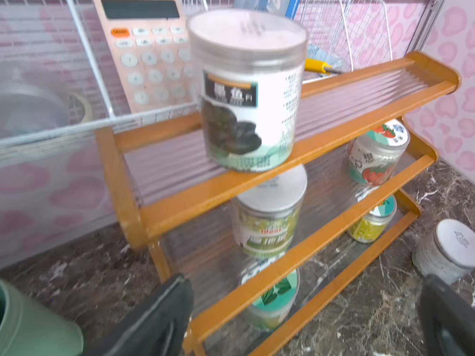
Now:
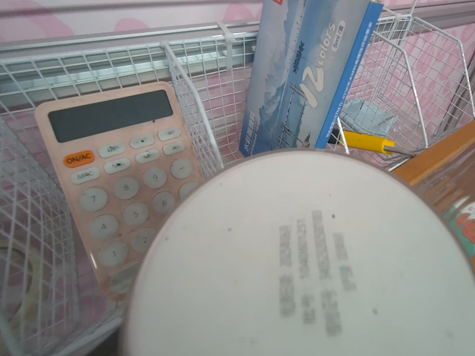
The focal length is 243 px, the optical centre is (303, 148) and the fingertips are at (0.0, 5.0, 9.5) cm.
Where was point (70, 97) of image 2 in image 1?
out of view
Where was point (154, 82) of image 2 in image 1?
out of view
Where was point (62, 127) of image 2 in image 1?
[109, 10]
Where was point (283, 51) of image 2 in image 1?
out of view
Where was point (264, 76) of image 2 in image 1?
[243, 1]
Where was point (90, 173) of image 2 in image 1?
[127, 42]
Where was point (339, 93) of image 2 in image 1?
[289, 10]
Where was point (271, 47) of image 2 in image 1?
out of view
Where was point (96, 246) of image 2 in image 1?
[131, 89]
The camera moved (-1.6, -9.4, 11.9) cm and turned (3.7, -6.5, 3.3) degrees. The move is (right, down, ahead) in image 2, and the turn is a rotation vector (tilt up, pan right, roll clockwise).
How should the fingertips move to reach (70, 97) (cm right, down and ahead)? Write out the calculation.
Match in image 1: out of view, so can't triangulate
Depth ≈ 17.2 cm
Right of the camera ≈ -16.6 cm
Down from the camera ≈ -3.4 cm
From the fingertips = (right, down, depth) - fingertips = (-16.6, -3.4, 17.2) - (0.0, 5.0, 9.5) = (-16.6, -8.4, 7.7) cm
Would closing now pinch that exact spot? no
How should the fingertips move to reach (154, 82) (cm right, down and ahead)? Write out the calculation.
Match in image 1: out of view, so can't triangulate
Depth ≈ 19.9 cm
Right of the camera ≈ -12.2 cm
Down from the camera ≈ -5.1 cm
From the fingertips = (right, down, depth) - fingertips = (-12.2, -5.1, 19.9) - (0.0, 5.0, 9.5) = (-12.2, -10.1, 10.4) cm
Would closing now pinch that exact spot? no
